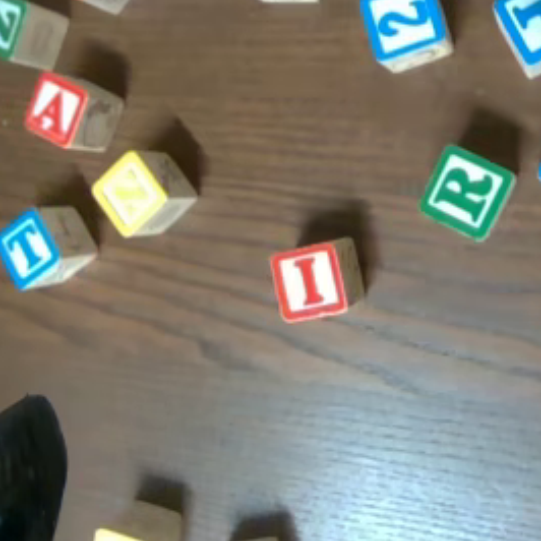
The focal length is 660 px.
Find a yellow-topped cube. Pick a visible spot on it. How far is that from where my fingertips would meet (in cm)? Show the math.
Where the fingertips would meet: pixel (352, 442), depth ≈ 9.5 cm
Yellow-topped cube: pixel (145, 194), depth ≈ 30.3 cm
Ahead = object depth − fingertip depth = 30.3 − 9.5 = 20.8 cm
Right of the fingertips ≈ -9.5 cm
Down from the fingertips ≈ -3.7 cm
Distance = √(ahead² + right² + down²) = √(20.8² + (-9.5)² + (-3.7)²) = 23.2 cm
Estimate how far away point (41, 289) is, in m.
0.35
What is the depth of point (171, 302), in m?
0.33
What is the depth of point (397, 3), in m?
0.27
